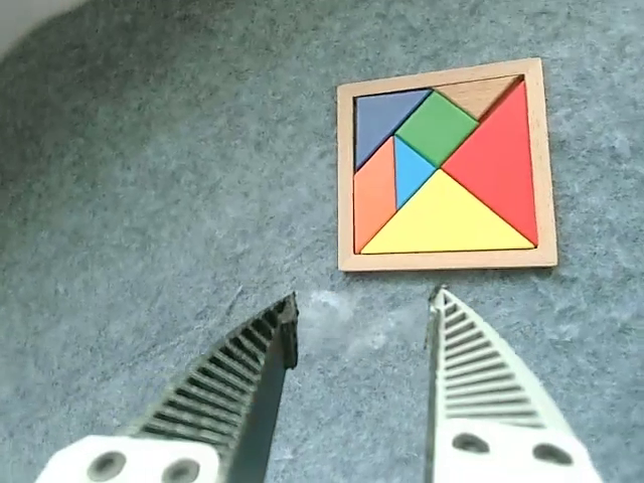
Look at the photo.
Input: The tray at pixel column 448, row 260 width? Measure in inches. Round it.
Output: approximately 5 inches
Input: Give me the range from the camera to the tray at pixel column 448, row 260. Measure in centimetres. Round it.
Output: approximately 26 centimetres
